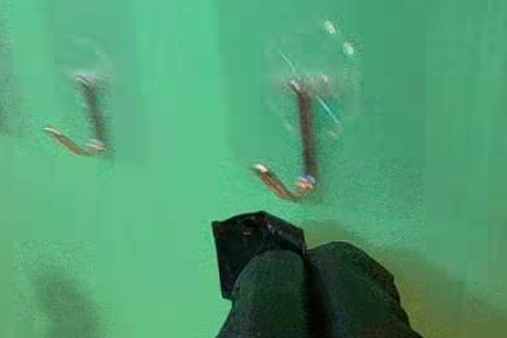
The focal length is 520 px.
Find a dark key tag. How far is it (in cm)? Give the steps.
Position in the image: (250, 243)
Edge pixels: (217, 260), (304, 242)
Apparent span = sqrt((304 - 217)**2 + (260 - 242)**2) = 89 px
Real span ~ 2.0 cm
Depth = focal length * real span / apparent span = 520 * 2.0 / 89 = 11.7 cm
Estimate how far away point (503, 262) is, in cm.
9.0
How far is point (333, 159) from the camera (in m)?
0.107
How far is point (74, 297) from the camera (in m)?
0.235
